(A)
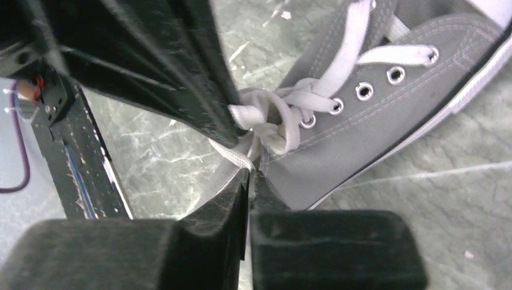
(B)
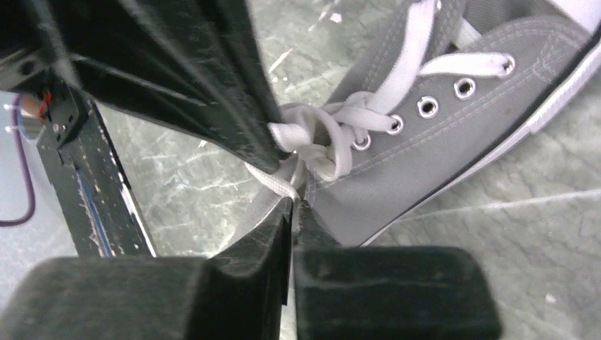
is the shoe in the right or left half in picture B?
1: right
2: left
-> 1
